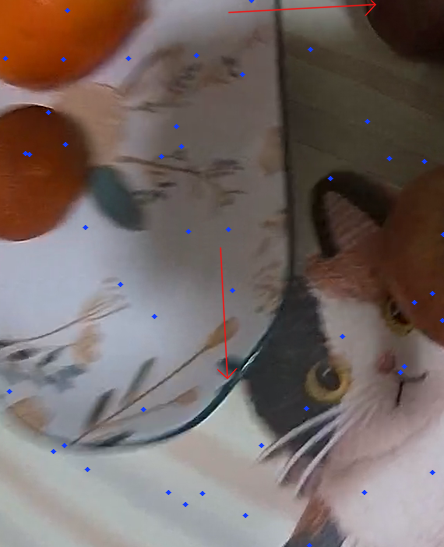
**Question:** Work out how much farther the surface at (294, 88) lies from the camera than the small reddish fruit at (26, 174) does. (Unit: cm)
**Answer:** around 3 centimetres

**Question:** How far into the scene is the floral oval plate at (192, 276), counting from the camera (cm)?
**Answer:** around 19 centimetres

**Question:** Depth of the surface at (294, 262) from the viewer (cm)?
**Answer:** around 19 centimetres

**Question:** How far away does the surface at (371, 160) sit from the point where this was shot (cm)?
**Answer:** around 19 centimetres

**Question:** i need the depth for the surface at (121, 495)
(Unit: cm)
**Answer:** around 20 centimetres

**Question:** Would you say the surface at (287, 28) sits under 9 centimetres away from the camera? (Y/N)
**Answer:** N

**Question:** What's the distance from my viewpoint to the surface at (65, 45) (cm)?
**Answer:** around 18 centimetres

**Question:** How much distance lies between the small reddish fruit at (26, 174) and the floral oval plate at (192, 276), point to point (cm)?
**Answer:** around 8 centimetres

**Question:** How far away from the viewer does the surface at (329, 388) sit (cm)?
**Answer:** around 18 centimetres

